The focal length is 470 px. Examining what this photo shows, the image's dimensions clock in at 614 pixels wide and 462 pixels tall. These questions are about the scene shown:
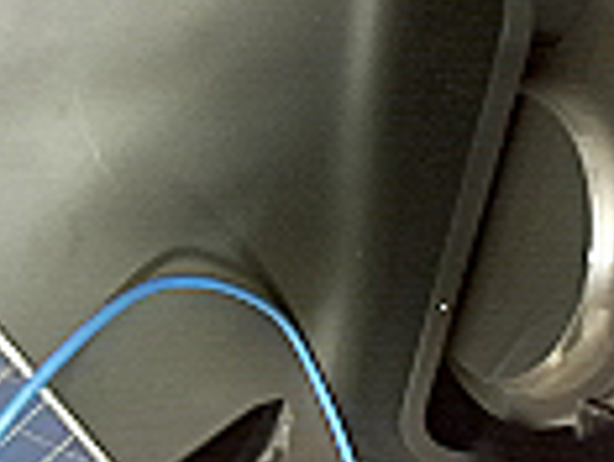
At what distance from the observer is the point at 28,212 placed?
0.526 ft

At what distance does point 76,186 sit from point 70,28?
0.05m

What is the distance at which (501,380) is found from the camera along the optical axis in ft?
0.48

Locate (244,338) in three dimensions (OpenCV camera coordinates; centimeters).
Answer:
(-2.4, 4.2, 18.7)

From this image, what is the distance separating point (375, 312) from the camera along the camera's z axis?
0.18 m

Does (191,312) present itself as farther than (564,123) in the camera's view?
Yes

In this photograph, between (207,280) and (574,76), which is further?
(207,280)

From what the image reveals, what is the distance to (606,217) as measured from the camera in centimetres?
11.3

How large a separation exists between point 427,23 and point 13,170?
141 millimetres

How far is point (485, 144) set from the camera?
0.470 feet

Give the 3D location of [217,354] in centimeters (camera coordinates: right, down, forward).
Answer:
(-3.4, 4.8, 18.5)

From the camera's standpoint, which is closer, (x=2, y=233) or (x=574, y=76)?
(x=574, y=76)

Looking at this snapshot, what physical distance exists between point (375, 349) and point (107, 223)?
108 millimetres

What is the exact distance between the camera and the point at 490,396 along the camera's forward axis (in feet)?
0.52

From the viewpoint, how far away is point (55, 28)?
15.0 centimetres

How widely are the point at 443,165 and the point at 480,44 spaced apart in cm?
3.8

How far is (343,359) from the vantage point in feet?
0.64

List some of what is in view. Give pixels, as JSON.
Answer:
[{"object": "blue cable", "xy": [181, 286]}]
